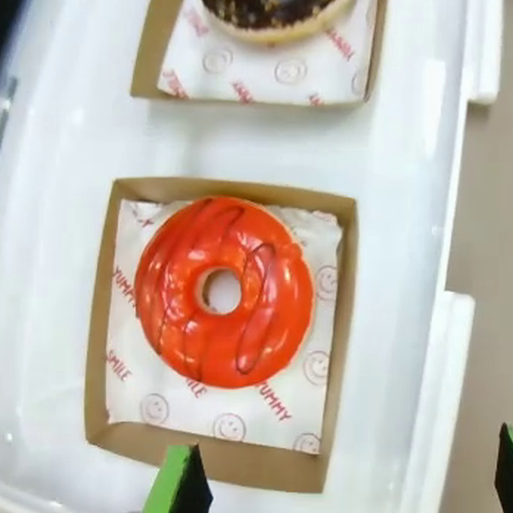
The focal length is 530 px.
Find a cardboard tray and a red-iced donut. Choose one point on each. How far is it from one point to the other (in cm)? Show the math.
Cardboard tray: at (248, 465), depth ~ 26.1 cm
Red-iced donut: at (232, 350), depth ~ 24.6 cm
Difference across the image ~ 6.2 cm
Depth difference = 26.1 - 24.6 = 1.5 cm
Distance = sqrt(difference across the image**2 + depth difference**2) = sqrt(6.2**2 + 1.5**2) = 6.4 cm
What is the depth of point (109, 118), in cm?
30.3
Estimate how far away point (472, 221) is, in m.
0.27
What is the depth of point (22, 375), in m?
0.31
